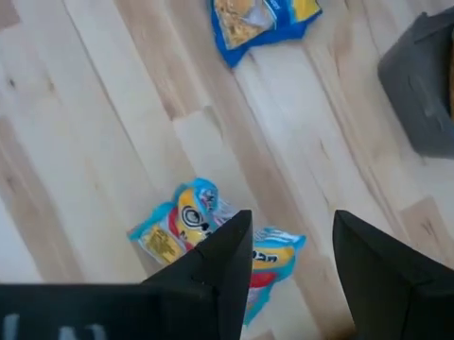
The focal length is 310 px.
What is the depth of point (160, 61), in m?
0.308
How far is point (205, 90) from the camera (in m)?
0.312
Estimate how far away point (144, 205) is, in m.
0.308
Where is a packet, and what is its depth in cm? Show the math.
Location: (253, 23)
Opposite edges: (215, 34), (303, 34)
Span in pixels = 303 − 215 = 88 px
True span ≈ 8.7 cm
Depth = focal length × true span / span in pixels = 310 × 8.7 / 88 = 30.6 cm
